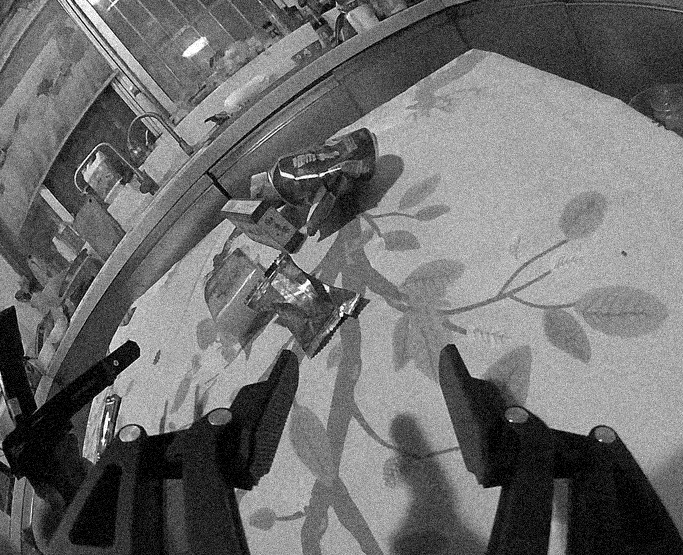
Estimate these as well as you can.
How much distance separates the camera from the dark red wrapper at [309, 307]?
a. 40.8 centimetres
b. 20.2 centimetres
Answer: b
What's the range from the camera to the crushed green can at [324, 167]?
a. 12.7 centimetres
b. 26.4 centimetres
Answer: b
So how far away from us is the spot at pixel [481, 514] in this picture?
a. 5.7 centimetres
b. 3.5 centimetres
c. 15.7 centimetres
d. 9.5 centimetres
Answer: d
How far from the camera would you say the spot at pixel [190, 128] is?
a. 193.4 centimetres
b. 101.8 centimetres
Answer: b
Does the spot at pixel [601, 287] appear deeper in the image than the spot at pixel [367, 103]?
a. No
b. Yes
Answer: a
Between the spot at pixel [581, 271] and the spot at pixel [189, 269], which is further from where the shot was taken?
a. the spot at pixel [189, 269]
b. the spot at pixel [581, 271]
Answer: a
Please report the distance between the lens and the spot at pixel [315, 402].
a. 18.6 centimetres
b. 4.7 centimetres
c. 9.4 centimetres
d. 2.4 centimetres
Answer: a
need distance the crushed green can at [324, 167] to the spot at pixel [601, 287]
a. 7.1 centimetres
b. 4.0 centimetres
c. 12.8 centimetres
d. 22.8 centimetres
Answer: d
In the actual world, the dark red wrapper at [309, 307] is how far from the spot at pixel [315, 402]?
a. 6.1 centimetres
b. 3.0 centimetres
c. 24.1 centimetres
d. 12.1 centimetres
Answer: a
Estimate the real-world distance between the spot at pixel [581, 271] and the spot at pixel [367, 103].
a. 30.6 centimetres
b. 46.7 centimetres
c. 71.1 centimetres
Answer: c
